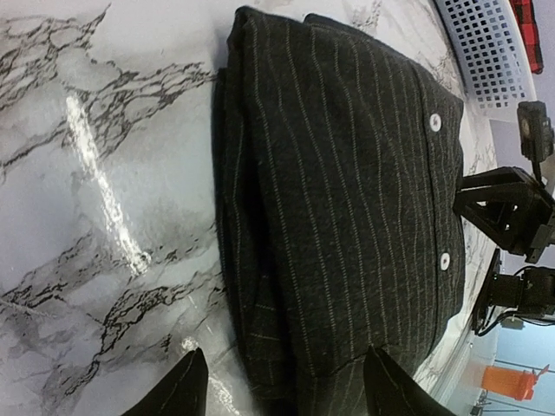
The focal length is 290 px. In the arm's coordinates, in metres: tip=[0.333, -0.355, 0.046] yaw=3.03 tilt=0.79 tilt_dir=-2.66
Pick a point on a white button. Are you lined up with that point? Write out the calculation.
White button: pixel (434, 120)
Where the gripper would land, going straight down: (240, 337)
Error right in the image ~ 0.121 m
Error up in the image ~ 0.109 m
Image right, in the arm's axes = (cos(yaw), sin(yaw)) = (cos(3.03), sin(3.03)) = (-0.994, 0.111)
Image up, in the arm's axes = (-sin(yaw), cos(yaw)) = (-0.111, -0.994)
Move = error right * image right + error up * image up = 0.121 * (-0.994, 0.111) + 0.109 * (-0.111, -0.994) = (-0.132, -0.095) m
Target = tip + move = (0.333, -0.355) + (-0.132, -0.095) = (0.201, -0.450) m
Distance to move = sqrt((-0.132)**2 + (-0.095)**2) = 0.163 m
Lined up (within 0.02 m)? 0.163 >= 0.02, so no
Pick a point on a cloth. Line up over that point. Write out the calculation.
Cloth: pixel (338, 177)
Where the gripper would land, going straight down: (240, 337)
Error right in the image ~ 0.034 m
Error up in the image ~ 0.067 m
Image right, in the arm's axes = (cos(yaw), sin(yaw)) = (cos(3.03), sin(3.03)) = (-0.994, 0.111)
Image up, in the arm's axes = (-sin(yaw), cos(yaw)) = (-0.111, -0.994)
Move = error right * image right + error up * image up = 0.034 * (-0.994, 0.111) + 0.067 * (-0.111, -0.994) = (-0.041, -0.063) m
Target = tip + move = (0.333, -0.355) + (-0.041, -0.063) = (0.292, -0.418) m
Distance to move = sqrt((-0.041)**2 + (-0.063)**2) = 0.075 m
Lined up already (within 0.02 m)? 0.075 >= 0.02, so no
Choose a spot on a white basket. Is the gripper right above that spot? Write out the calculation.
White basket: pixel (482, 26)
Where the gripper would land, going straight down: (240, 337)
Error right in the image ~ 0.321 m
Error up in the image ~ 0.291 m
Image right, in the arm's axes = (cos(yaw), sin(yaw)) = (cos(3.03), sin(3.03)) = (-0.994, 0.111)
Image up, in the arm's axes = (-sin(yaw), cos(yaw)) = (-0.111, -0.994)
Move = error right * image right + error up * image up = 0.321 * (-0.994, 0.111) + 0.291 * (-0.111, -0.994) = (-0.351, -0.254) m
Target = tip + move = (0.333, -0.355) + (-0.351, -0.254) = (-0.018, -0.609) m
Distance to move = sqrt((-0.351)**2 + (-0.254)**2) = 0.433 m
Lined up (within 0.02 m)? 0.433 >= 0.02, so no
